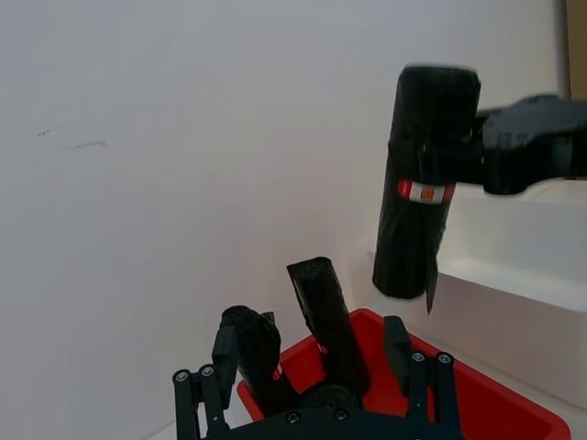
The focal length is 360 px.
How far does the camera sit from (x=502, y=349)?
355 mm

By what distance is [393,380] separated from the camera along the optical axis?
41.4 centimetres

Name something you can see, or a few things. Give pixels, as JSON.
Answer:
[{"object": "white box", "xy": [515, 292]}]

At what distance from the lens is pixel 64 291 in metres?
0.388

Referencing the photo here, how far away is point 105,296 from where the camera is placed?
406 mm

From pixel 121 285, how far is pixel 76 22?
28.2 cm

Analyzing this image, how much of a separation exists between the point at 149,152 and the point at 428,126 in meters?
0.323

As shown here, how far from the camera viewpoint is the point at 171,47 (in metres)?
0.405

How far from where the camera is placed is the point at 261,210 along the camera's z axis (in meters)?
0.477

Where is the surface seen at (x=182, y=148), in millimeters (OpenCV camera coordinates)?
(-133, -77, 424)

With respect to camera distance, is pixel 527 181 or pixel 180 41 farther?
pixel 180 41

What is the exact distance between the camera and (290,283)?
1.678 feet

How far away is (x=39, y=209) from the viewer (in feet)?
1.213

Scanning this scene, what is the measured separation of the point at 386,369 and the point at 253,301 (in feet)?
0.620

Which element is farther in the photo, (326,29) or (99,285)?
(326,29)

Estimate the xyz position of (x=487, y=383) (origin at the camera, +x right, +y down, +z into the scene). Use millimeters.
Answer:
(158, 139, 294)

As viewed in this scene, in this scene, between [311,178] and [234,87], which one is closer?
[234,87]

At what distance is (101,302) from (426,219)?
14.36 inches
